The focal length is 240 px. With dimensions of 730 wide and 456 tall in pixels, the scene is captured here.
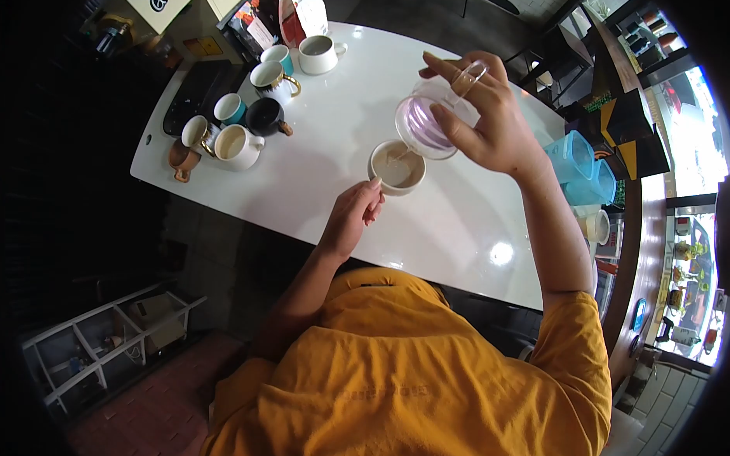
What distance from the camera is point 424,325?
0.296 meters

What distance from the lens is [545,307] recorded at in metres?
0.270

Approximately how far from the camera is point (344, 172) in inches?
19.11

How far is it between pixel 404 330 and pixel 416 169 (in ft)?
0.785

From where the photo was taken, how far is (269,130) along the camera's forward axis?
0.463 m

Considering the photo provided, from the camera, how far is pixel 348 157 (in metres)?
0.485

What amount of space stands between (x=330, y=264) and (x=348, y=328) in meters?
0.088

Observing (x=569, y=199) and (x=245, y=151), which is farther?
(x=569, y=199)

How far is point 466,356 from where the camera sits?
0.212 metres

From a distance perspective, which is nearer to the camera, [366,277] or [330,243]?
[330,243]

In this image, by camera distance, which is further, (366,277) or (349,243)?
(366,277)

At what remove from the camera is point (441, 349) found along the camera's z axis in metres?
0.226

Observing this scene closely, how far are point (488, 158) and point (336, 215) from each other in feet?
0.633

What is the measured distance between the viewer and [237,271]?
1420 mm

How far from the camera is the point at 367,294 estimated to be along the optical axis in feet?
1.168

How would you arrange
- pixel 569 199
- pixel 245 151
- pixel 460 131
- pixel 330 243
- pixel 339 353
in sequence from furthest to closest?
pixel 569 199, pixel 245 151, pixel 330 243, pixel 339 353, pixel 460 131

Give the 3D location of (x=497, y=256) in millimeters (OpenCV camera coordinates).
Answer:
(298, 62, 478)

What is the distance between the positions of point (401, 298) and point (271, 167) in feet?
1.211

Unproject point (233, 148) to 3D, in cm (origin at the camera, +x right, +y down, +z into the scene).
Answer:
(-29.6, -18.0, 45.9)

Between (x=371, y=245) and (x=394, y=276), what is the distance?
0.083m

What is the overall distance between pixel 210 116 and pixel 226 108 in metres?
0.051

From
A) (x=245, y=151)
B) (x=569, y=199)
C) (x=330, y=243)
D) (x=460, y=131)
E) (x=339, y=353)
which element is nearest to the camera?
(x=460, y=131)

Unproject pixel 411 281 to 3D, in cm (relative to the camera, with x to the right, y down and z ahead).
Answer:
(8.7, 10.0, 43.5)
